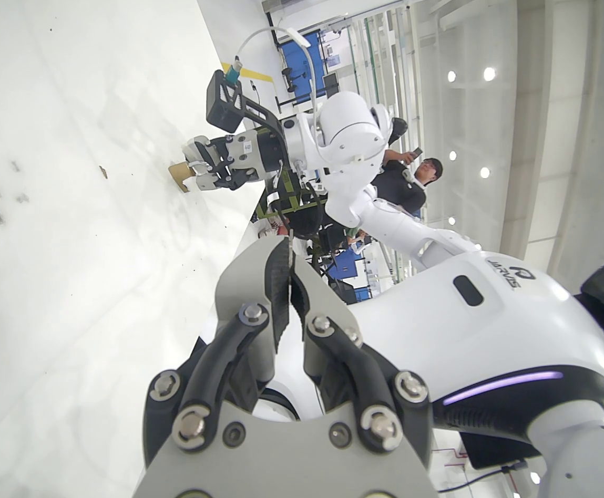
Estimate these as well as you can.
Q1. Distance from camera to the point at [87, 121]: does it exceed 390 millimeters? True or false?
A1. false

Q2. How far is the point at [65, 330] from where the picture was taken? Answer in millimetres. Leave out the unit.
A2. 192

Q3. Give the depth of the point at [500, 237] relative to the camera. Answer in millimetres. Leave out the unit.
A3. 4875

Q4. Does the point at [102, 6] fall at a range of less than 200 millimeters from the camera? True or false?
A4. false

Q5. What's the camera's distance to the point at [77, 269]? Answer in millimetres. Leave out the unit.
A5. 213

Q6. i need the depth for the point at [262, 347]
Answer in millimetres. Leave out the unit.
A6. 86

